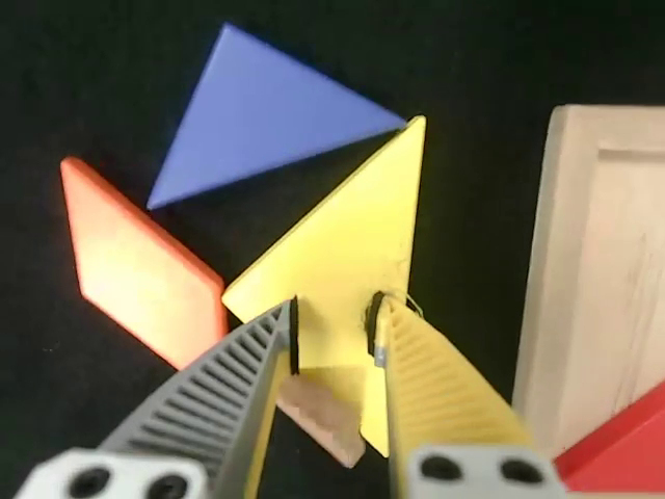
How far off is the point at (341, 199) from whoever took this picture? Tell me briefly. 12.1 centimetres from the camera.
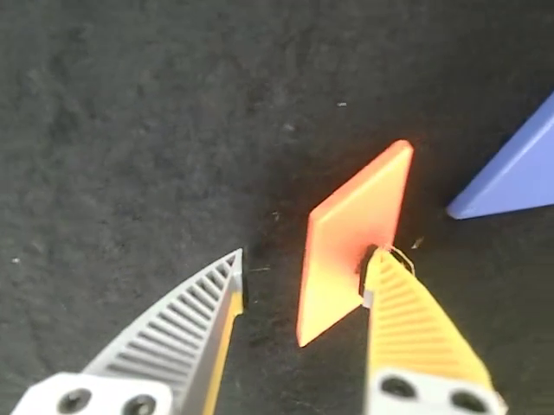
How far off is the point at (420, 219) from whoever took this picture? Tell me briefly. 12.7 centimetres from the camera.
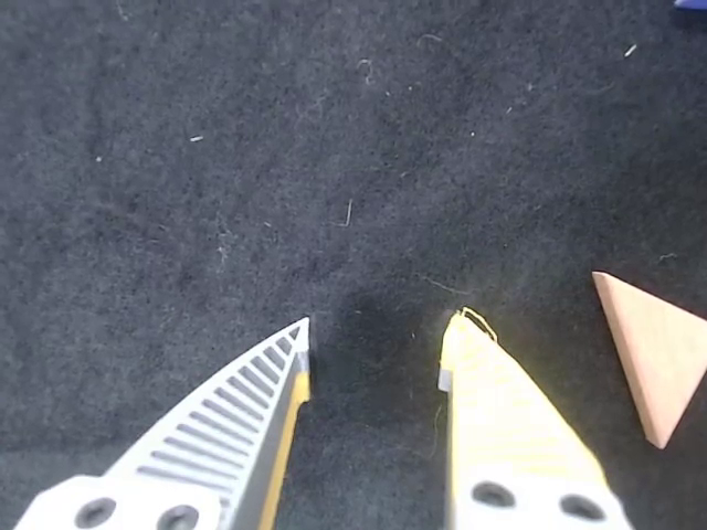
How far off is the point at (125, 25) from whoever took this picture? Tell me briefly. 13.8 centimetres from the camera.
